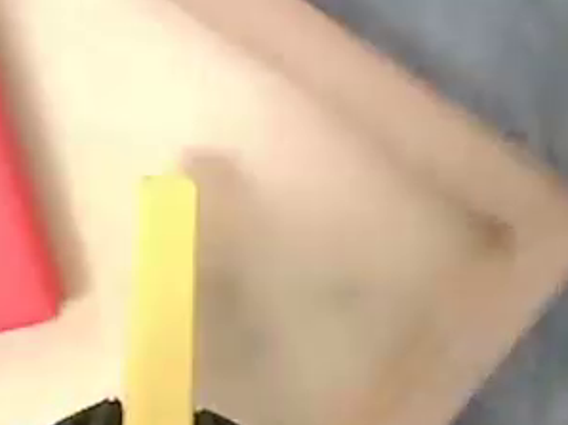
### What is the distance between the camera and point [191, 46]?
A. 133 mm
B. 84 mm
A. 133 mm

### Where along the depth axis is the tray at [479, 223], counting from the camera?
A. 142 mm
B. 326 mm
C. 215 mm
A. 142 mm

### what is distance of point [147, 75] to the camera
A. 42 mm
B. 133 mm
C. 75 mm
B. 133 mm

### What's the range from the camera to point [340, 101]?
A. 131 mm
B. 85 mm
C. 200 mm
A. 131 mm

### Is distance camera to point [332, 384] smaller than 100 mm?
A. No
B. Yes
A. No

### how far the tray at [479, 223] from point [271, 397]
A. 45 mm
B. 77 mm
A. 45 mm

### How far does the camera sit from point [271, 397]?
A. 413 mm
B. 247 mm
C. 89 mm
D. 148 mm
D. 148 mm

